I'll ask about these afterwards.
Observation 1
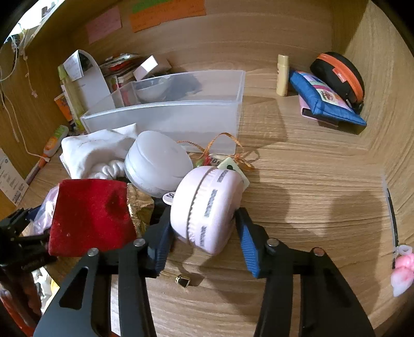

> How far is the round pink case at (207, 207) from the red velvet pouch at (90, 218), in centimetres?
9.0 cm
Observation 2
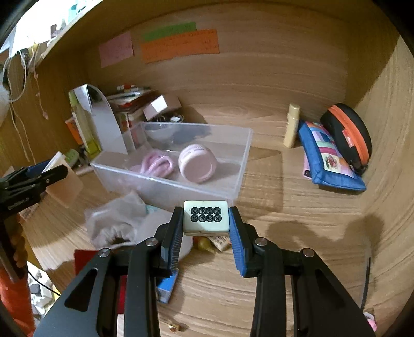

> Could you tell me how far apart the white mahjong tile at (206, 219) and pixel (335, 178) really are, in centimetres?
22.4 cm
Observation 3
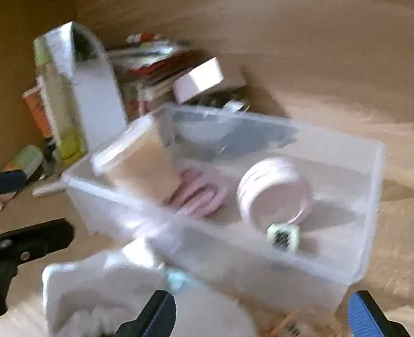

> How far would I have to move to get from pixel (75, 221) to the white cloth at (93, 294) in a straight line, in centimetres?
15.9 cm
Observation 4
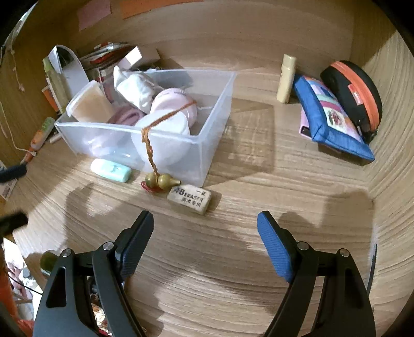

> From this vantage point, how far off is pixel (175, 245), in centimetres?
13.4 cm
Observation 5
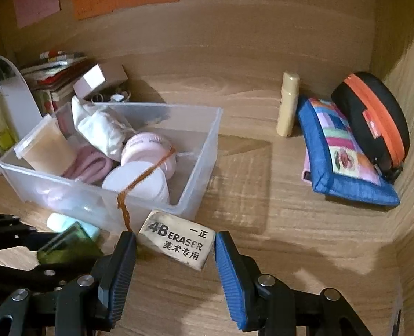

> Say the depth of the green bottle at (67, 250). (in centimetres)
15.0 cm
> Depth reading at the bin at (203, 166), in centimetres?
19.9 cm
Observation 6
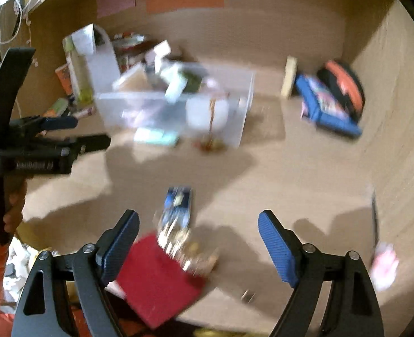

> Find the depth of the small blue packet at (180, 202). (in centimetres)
18.4 cm
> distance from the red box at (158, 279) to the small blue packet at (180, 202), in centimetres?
8.4 cm
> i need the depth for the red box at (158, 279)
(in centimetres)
12.8 cm
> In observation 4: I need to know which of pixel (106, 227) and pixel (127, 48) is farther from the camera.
pixel (127, 48)
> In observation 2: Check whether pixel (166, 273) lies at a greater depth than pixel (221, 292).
no
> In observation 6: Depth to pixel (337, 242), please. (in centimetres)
14.9 cm
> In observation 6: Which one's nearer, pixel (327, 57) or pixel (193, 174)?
pixel (193, 174)
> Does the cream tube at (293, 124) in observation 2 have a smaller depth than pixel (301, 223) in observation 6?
no
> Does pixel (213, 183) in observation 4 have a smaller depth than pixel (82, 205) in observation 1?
no
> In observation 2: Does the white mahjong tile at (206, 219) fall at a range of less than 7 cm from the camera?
no
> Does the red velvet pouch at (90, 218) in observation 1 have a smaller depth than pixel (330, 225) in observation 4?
yes
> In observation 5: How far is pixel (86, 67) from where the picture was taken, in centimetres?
35.4 cm
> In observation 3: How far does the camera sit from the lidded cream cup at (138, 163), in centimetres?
22.3 cm
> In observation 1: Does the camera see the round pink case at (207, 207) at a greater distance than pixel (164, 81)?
no
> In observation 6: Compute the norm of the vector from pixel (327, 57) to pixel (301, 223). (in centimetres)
41.4 cm
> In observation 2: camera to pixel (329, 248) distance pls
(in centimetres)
15.5 cm
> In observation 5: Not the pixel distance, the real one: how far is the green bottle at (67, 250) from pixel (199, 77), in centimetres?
32.6 cm
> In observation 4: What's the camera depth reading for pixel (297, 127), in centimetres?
22.6 cm
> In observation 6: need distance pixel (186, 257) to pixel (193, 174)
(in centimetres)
11.2 cm
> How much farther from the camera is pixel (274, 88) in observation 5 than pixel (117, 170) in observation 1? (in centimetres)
21.1 cm
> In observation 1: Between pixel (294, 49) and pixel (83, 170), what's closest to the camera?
pixel (83, 170)
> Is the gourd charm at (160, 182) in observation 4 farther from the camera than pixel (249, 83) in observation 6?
no
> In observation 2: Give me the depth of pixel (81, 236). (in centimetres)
20.5 cm
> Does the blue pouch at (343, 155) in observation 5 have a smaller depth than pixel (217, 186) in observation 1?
no
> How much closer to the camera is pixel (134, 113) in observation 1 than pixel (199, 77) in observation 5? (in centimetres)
18.8 cm
